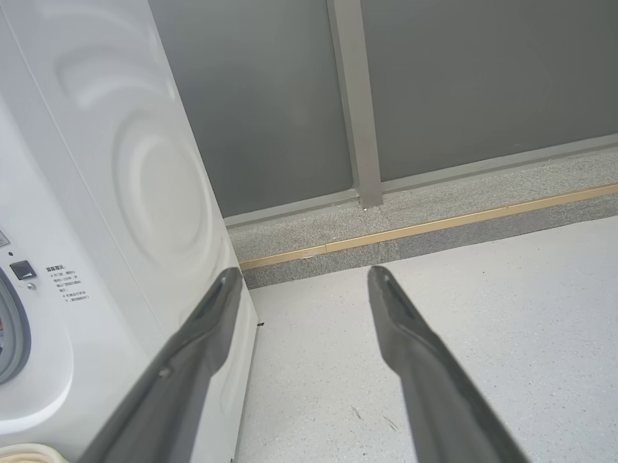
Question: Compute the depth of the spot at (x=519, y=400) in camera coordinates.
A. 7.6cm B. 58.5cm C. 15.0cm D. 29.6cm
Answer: B.

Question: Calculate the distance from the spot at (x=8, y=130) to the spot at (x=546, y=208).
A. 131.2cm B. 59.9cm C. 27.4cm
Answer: A.

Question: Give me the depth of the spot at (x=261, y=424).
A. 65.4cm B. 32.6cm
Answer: A.

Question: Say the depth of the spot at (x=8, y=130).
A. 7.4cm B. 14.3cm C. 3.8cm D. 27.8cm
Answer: D.

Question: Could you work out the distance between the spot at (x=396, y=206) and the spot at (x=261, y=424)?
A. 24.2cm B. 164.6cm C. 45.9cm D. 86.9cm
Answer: D.

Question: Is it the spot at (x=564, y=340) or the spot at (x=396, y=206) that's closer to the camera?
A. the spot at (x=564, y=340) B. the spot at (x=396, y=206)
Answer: A.

